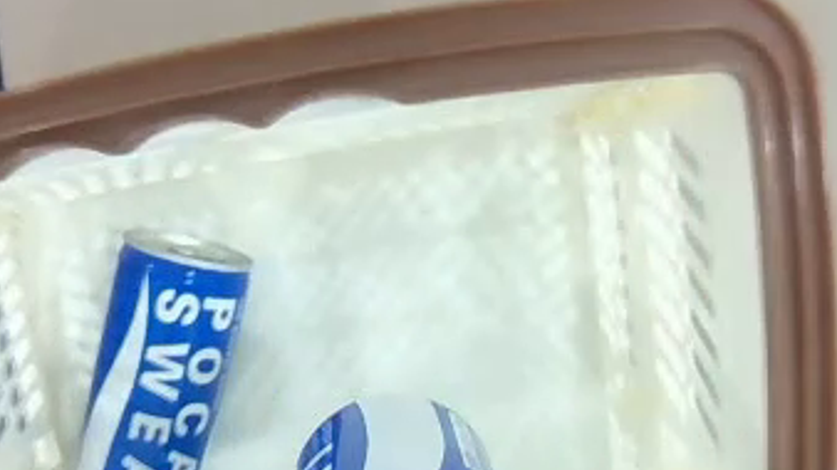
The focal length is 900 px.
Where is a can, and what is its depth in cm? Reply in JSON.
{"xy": [179, 288], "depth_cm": 31.6}
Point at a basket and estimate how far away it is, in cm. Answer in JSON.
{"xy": [536, 213], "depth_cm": 34.3}
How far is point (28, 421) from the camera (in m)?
0.351
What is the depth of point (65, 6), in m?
0.341
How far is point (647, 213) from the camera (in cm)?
24.4
